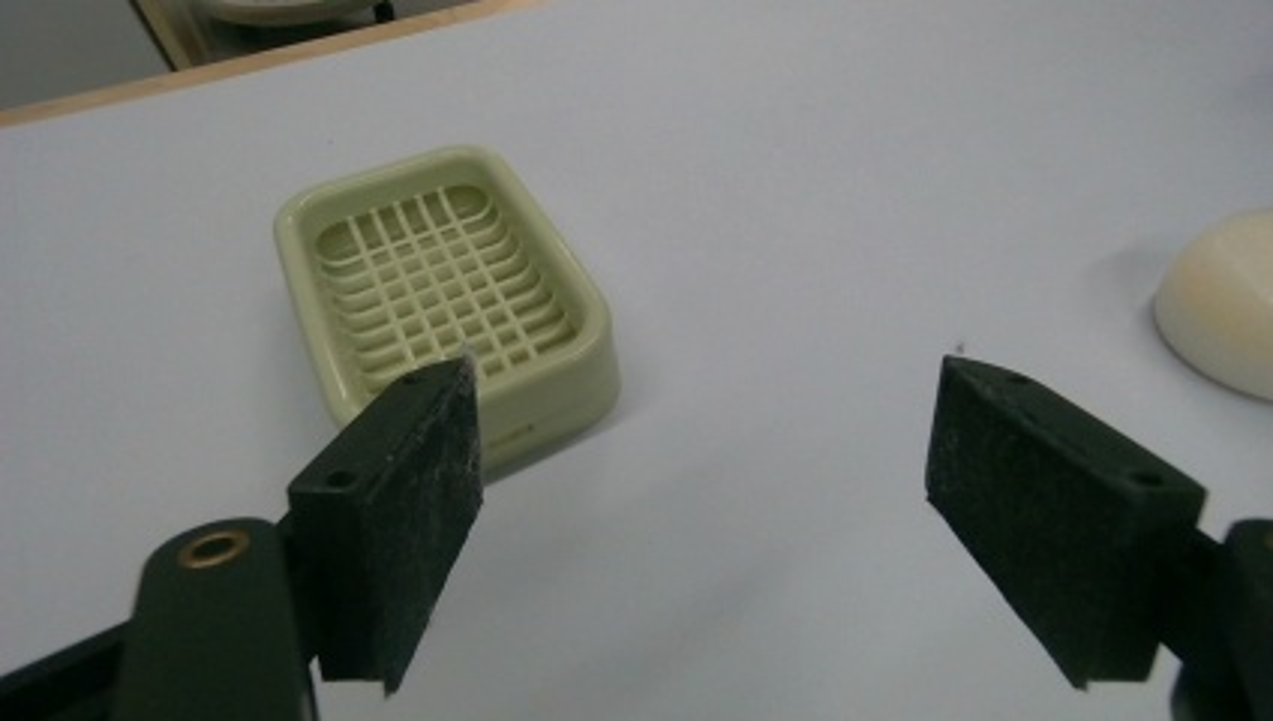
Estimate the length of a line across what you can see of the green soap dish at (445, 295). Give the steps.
Actual span ~ 8.3 cm
Edges: (316, 363), (583, 270)
Span in the image = sqrt((583 - 316)**2 + (363 - 270)**2) = 283 px
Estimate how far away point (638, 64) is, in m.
0.357
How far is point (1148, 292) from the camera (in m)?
0.244
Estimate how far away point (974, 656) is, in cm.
16.4
